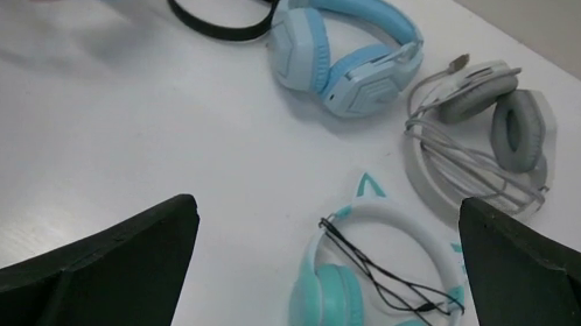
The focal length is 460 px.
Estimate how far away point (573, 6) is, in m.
0.706
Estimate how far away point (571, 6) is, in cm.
70.7
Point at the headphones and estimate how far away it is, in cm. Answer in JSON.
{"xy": [369, 78], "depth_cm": 52.3}
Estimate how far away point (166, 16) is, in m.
0.581
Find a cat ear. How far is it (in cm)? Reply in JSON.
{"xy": [369, 189], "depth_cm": 52.6}
